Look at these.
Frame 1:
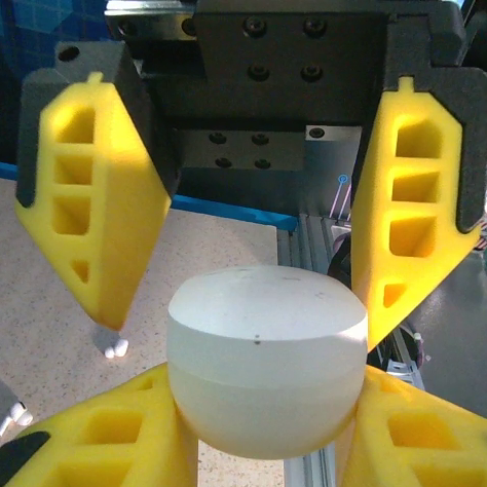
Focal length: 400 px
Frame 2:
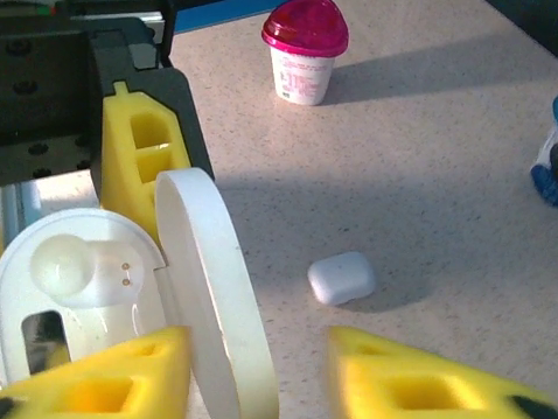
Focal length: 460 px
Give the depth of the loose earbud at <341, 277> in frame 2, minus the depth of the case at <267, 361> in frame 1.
36 cm.
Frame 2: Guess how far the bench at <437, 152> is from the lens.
53 cm.
